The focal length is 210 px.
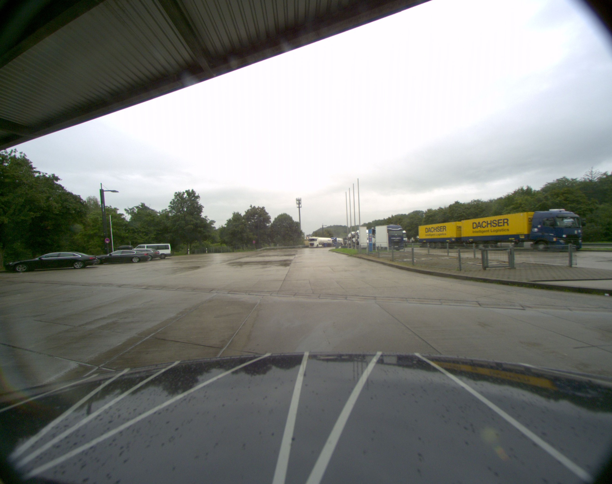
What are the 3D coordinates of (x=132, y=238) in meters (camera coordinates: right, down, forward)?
(-29.99, -1.10, 36.87)

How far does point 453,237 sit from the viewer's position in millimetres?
30675

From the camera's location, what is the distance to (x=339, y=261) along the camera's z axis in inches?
685

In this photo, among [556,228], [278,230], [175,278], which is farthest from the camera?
[278,230]

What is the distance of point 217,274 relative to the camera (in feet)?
39.7

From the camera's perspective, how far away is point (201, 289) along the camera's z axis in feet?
26.3

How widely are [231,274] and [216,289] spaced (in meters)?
4.06

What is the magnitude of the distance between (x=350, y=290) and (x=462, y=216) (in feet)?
177

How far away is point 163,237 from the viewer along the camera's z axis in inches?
1648

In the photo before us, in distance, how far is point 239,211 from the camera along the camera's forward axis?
56.0 meters

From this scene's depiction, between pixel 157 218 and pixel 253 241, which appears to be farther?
pixel 253 241

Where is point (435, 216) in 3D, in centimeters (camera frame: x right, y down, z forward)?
(3362, -734, 5640)

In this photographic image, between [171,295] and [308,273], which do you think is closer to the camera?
[171,295]

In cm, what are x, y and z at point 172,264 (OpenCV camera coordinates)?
(-1244, 186, 1978)

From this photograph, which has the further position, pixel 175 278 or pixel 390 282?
pixel 175 278

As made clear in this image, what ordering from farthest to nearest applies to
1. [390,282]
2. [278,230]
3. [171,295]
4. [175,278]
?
[278,230] > [175,278] > [390,282] > [171,295]

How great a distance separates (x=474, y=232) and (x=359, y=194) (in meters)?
15.4

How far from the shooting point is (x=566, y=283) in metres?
6.64

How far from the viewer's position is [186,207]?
139ft

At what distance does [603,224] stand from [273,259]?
4661cm

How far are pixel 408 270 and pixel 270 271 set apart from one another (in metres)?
7.47

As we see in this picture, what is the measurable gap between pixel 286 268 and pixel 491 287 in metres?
9.94

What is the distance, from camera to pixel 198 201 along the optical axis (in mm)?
43164
